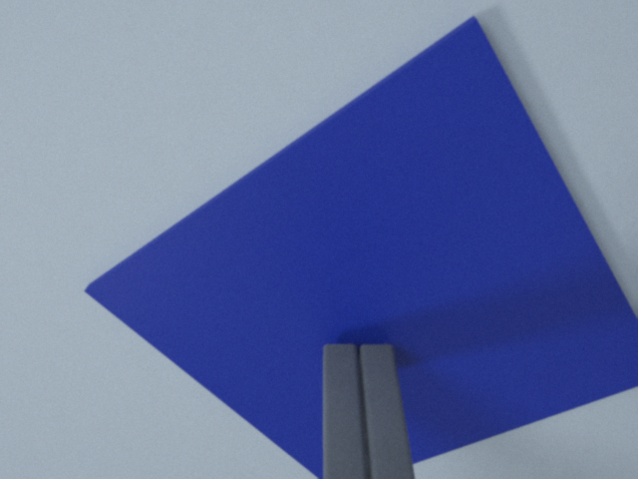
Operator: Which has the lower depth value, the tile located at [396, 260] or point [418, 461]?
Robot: The tile located at [396, 260], it seems.
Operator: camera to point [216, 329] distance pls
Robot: Depth: 13.0 centimeters.
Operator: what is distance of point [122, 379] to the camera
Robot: Somewhere near 14.8 centimeters.
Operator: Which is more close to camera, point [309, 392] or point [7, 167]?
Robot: Should be point [7, 167].
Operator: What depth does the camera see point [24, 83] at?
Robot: That's 9.8 centimeters.
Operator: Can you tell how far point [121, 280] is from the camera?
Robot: The depth is 12.2 centimeters.
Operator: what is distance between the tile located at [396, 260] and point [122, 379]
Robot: 9.1 centimeters or so.
